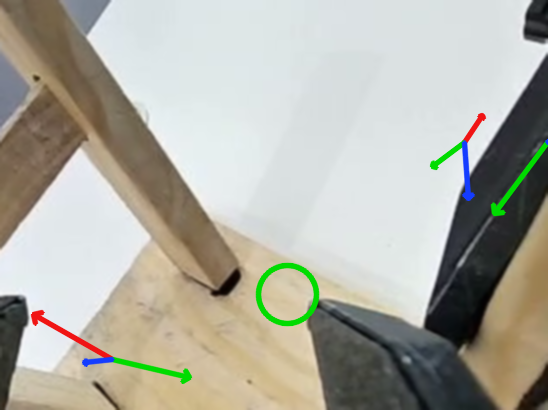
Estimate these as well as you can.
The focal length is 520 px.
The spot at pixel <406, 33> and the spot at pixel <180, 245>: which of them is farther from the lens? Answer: spot at pixel <406, 33>
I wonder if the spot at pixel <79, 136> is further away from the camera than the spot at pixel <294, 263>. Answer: No.
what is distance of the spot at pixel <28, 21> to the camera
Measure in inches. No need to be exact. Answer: 6
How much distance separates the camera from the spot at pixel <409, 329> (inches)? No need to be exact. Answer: 3
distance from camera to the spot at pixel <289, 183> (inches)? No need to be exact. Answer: 12
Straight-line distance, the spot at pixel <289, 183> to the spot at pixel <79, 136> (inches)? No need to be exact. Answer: 5
